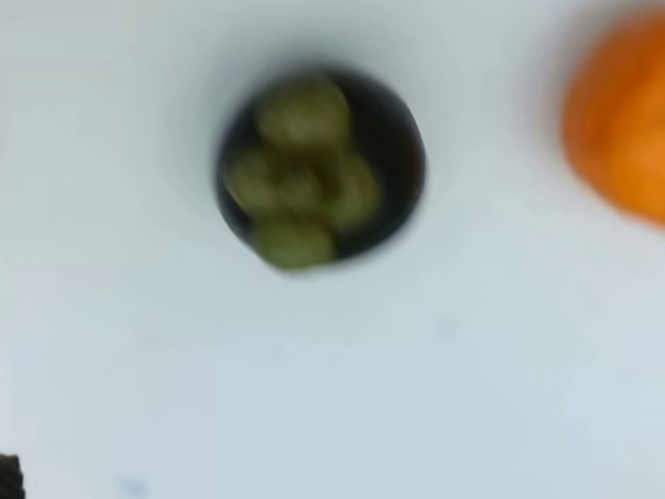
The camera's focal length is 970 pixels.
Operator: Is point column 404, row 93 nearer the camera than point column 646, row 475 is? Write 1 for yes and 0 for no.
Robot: 1
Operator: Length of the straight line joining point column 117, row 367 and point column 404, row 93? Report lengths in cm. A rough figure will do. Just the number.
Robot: 14
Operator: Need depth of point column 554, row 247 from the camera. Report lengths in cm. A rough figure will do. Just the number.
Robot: 34
